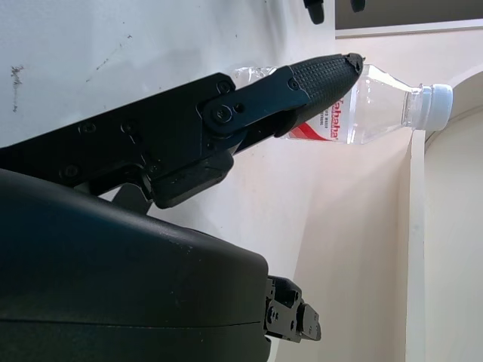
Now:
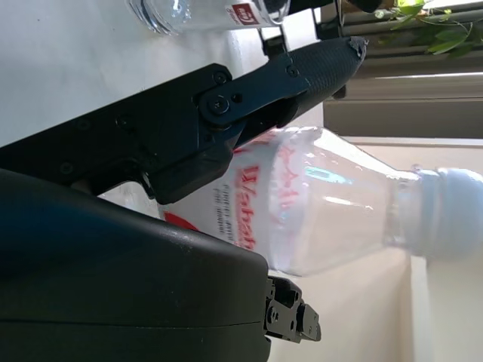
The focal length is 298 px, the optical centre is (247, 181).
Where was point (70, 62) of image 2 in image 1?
[208, 28]
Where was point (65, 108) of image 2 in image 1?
[209, 59]
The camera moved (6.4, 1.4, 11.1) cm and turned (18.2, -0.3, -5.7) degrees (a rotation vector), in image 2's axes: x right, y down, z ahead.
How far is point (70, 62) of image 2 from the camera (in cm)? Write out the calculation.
In image 1: (208, 28)
Lens distortion: small
With the camera's turn undone = (208, 28) rotated by (-18.2, 0.3, 5.7) degrees = (223, 131)
Shift in x = 223 − 70 = 153 px
Pixels from centre = 223 − 247 = -24 px
Depth = (focal length × move right − pixels from centre × move ahead) ÷ shift = (298 × 6.4 − (-24) × 11.1) ÷ 153 = (1907.2 − (-266.4)) ÷ 153 = 2173.6 ÷ 153 = 14.2 cm
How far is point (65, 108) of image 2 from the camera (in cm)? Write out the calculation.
In image 1: (209, 59)
Lens distortion: small
With the camera's turn undone = (209, 59) rotated by (-18.2, 0.3, 5.7) degrees = (220, 157)
Shift in x = 220 − 65 = 155 px
Pixels from centre = 220 − 247 = -27 px
Depth = (focal length × move right − pixels from centre × move ahead) ÷ shift = (298 × 6.4 − (-27) × 11.1) ÷ 155 = (1907.2 − (-299.7)) ÷ 155 = 2206.9 ÷ 155 = 14.2 cm
